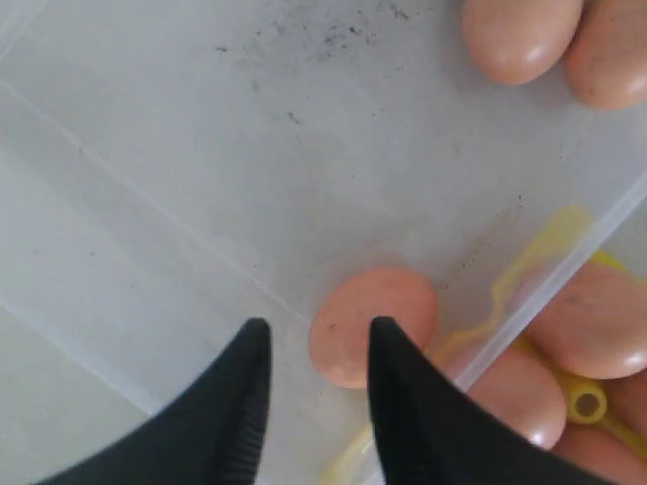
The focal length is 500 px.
- TCP correction for the tray at (587, 399): Right by 10.2 cm, down by 5.8 cm
- end effector lateral offset to the lone egg at (400, 298): Right by 3.3 cm
- the tray at (587, 399) ahead of fingertips along the gripper's axis: 5.3 cm
- tool tip to the lone egg at (400, 298) along axis: 7.7 cm
